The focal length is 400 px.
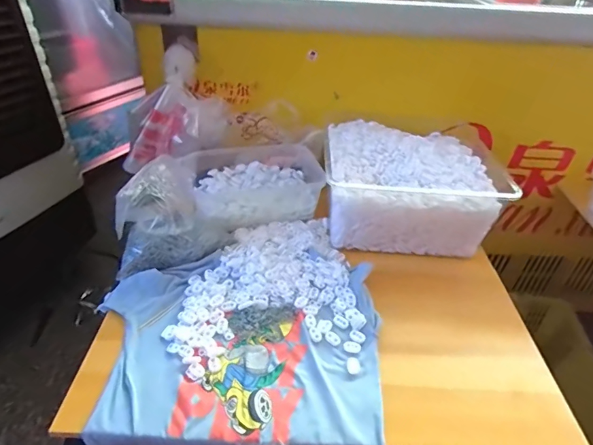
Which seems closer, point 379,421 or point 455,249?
point 379,421

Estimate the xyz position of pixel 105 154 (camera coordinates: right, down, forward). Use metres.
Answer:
(-0.909, -0.321, 1.916)

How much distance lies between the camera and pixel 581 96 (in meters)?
1.31

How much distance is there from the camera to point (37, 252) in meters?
1.20

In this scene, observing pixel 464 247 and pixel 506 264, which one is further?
pixel 506 264

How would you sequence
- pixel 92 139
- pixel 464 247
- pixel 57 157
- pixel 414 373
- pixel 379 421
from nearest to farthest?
1. pixel 379 421
2. pixel 414 373
3. pixel 464 247
4. pixel 57 157
5. pixel 92 139

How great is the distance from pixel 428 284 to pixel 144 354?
0.44 meters

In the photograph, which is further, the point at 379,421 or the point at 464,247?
the point at 464,247

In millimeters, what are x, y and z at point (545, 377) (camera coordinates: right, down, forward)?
(317, 197, 513)

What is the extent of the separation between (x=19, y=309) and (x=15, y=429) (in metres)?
0.32

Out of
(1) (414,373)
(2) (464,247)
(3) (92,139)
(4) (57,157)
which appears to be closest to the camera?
(1) (414,373)

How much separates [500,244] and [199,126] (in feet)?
2.73

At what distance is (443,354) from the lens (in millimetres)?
556

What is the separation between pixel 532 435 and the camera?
1.516ft

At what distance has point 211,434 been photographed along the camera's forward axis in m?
0.44

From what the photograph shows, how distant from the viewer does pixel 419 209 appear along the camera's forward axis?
64.0 centimetres

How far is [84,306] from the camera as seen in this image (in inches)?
52.33

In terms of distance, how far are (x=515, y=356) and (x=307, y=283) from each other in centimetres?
30.2

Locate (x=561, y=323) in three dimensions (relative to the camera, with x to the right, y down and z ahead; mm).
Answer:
(682, 260, 1039)

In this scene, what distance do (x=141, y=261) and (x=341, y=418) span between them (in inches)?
14.54

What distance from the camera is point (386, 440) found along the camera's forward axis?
0.44 meters

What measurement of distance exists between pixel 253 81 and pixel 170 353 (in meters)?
0.55

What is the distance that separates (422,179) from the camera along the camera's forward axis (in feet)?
2.19
